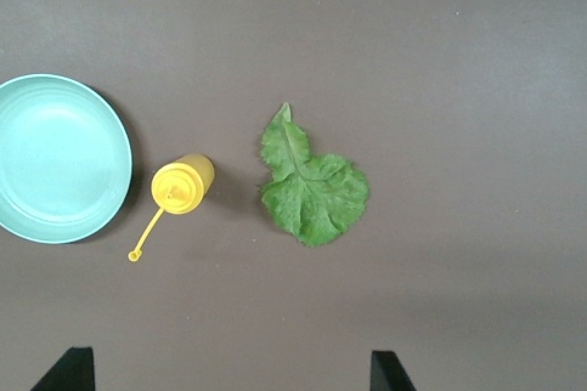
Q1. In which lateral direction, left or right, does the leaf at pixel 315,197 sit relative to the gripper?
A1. Right for the leaf at pixel 315,197.

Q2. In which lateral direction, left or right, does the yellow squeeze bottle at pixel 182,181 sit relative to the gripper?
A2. Left for the yellow squeeze bottle at pixel 182,181.

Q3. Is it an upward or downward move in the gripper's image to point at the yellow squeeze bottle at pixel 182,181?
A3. Should be up.

